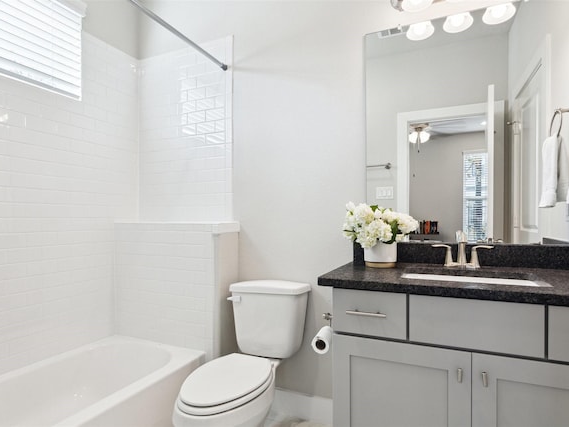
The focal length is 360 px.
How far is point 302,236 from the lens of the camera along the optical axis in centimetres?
207

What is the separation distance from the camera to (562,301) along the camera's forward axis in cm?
101

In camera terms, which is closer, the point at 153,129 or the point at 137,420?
the point at 137,420

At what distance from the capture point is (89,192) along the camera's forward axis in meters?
2.28

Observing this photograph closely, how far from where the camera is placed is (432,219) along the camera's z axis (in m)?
1.77

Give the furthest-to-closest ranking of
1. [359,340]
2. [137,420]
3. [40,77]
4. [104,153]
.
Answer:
1. [104,153]
2. [40,77]
3. [137,420]
4. [359,340]

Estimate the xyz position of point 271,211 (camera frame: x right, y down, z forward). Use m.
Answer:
(-0.08, -0.01, 2.16)

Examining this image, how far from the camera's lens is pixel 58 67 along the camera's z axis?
211 cm

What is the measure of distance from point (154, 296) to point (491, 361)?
6.20ft

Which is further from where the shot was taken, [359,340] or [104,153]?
[104,153]

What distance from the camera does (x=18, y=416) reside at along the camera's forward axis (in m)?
1.75

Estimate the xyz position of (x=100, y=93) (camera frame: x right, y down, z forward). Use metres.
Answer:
(-1.19, -0.78, 2.35)

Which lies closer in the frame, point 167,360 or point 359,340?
point 359,340

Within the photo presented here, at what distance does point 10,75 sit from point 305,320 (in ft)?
6.63

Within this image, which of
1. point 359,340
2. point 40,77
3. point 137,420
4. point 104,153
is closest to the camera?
point 359,340

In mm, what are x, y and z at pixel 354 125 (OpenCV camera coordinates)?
(385, -482, 1935)

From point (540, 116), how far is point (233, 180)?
1.66 metres

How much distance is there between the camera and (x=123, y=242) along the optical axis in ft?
7.87

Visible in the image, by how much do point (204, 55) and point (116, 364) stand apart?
1939 mm

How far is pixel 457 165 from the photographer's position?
5.65 feet

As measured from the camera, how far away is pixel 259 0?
2205 mm

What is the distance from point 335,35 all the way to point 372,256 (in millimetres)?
1255

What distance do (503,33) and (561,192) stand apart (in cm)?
79
